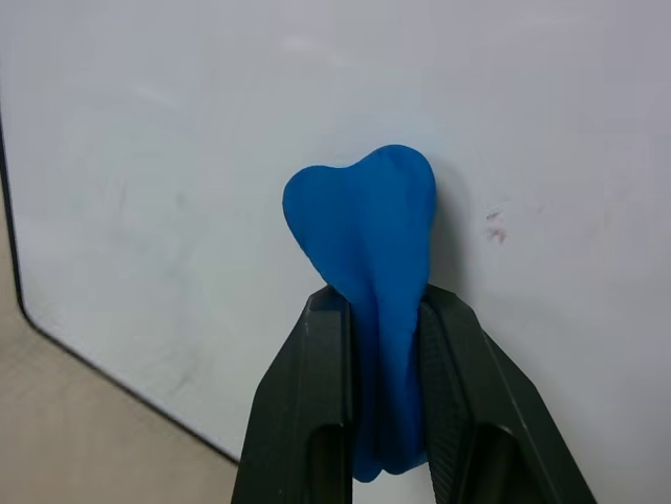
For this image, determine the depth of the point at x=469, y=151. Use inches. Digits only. 3.6
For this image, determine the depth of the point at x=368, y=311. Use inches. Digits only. 3.4
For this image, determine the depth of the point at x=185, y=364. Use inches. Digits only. 6.2
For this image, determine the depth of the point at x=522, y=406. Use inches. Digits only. 2.5
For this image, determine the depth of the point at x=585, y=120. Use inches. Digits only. 3.2
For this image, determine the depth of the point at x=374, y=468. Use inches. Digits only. 3.3
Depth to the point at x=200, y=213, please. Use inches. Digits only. 5.0
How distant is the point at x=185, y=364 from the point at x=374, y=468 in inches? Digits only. 3.9
